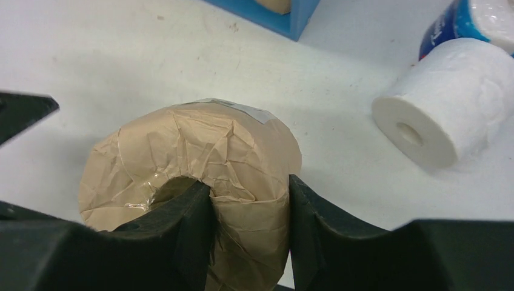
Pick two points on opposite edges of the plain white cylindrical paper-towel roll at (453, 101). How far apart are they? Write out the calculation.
Physical span ~ 10.9 cm
Endpoints: (419, 61), (489, 142)
Span in the image = sqrt((489 - 419)**2 + (142 - 61)**2) = 107 px
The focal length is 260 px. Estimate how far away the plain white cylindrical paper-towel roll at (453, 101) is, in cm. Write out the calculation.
Depth = focal length * physical span / span in the image = 260 * 10.9 / 107 = 26.5 cm
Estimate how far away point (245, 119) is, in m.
0.12
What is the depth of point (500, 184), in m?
0.33
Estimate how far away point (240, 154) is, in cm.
11.4
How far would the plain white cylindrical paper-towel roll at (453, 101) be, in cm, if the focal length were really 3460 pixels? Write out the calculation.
Depth = focal length * physical span / span in the image = 3460 * 10.9 / 107 = 352.5 cm
